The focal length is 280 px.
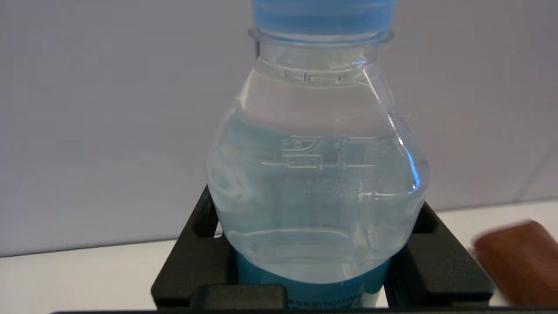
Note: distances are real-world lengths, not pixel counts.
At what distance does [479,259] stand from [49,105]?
54.6 centimetres

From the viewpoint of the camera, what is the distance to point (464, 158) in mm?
388

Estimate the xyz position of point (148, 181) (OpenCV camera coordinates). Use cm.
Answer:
(-16.9, 2.6, 35.1)

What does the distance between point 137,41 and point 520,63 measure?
1.305 ft

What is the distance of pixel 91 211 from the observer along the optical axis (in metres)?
0.367

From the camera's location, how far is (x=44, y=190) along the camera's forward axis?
0.338 m

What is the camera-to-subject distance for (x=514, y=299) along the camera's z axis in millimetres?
340

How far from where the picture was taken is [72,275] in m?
0.375

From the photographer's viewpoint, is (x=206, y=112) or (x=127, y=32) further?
(x=206, y=112)

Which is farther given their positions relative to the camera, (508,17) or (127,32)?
(508,17)

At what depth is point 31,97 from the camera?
0.888ft

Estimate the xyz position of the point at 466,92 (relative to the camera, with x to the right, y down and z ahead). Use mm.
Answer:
(213, -79, 324)

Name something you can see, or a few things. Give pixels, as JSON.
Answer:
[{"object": "bottle", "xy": [318, 174]}]

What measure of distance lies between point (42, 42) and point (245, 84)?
18.0 centimetres

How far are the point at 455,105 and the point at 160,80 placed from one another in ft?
1.091

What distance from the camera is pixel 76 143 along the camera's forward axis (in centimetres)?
30.6

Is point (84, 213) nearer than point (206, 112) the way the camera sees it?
No

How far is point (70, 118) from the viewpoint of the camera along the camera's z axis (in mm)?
288
